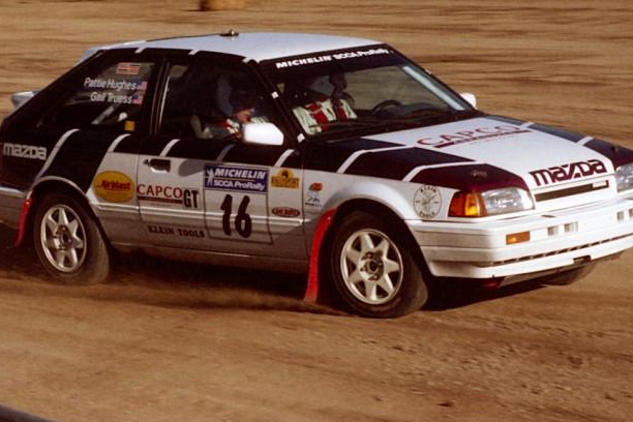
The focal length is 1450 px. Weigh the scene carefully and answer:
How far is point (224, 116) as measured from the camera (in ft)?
27.6

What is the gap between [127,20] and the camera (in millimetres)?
31434

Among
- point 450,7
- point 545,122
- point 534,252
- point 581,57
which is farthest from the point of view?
point 450,7

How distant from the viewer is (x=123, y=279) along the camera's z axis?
29.9ft

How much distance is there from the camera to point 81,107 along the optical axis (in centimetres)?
912

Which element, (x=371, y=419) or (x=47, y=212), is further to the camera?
(x=47, y=212)

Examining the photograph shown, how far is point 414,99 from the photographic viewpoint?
8.61 metres

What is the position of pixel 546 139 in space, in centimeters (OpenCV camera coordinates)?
(127, -40, 799)

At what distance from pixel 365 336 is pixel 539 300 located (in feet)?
3.99

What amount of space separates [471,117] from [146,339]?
7.74 ft

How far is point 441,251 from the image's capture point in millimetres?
7383

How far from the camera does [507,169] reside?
746cm

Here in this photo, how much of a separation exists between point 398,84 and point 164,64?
4.63 ft

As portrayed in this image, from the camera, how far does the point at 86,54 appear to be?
9330 millimetres

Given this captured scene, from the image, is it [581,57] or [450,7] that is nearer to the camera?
[581,57]

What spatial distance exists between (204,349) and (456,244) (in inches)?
54.5

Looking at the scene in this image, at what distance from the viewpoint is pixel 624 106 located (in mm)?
16627

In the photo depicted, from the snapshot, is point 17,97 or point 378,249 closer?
point 378,249

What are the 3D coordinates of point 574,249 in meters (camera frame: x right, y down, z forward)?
(1.34, 0.20, 7.55)

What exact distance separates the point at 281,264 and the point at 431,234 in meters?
1.10

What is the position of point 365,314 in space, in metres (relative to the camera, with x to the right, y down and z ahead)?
(0.26, 0.55, 7.73)

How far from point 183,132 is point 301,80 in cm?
78

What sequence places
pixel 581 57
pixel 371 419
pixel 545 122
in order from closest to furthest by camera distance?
pixel 371 419 < pixel 545 122 < pixel 581 57
